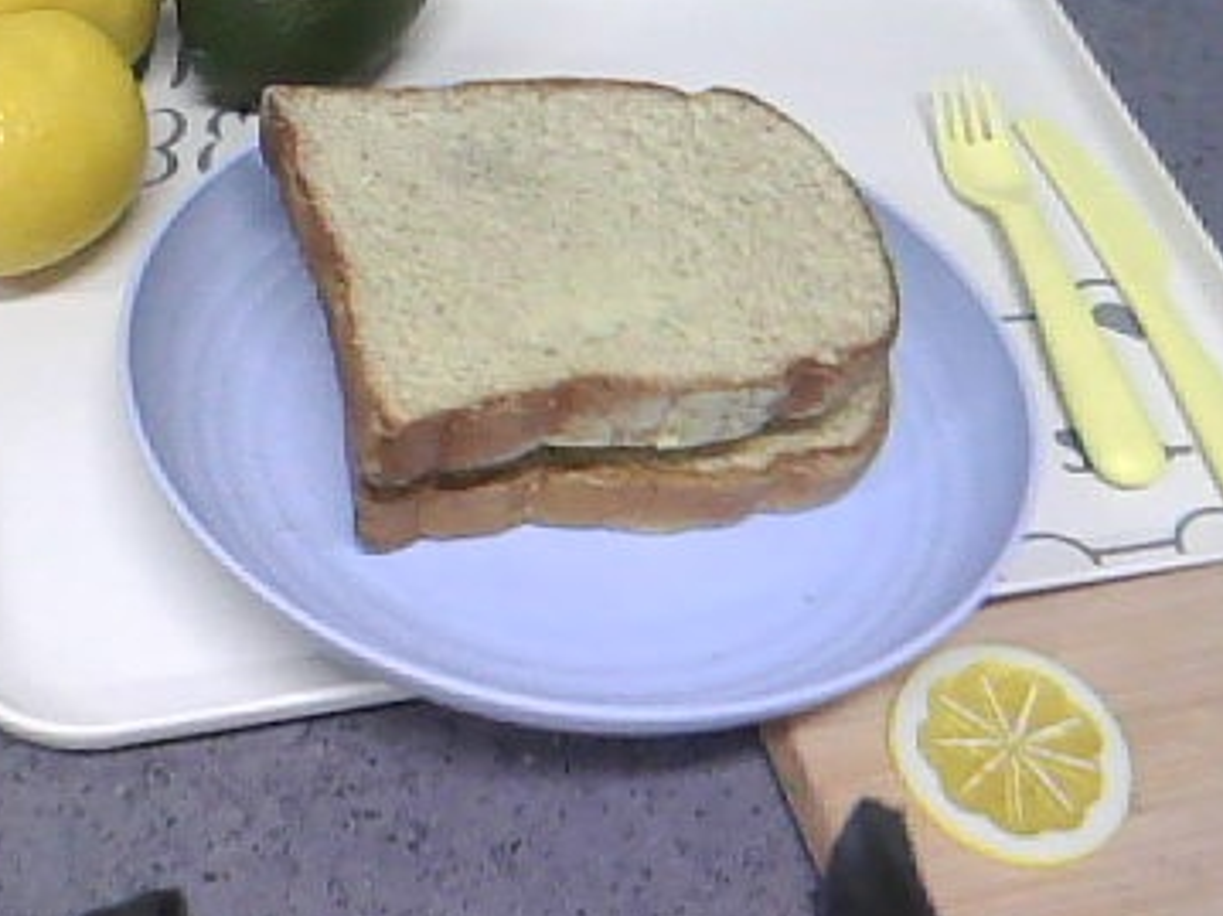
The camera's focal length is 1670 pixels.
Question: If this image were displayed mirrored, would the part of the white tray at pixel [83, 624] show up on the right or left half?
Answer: right

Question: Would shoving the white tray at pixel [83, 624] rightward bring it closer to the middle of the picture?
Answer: yes

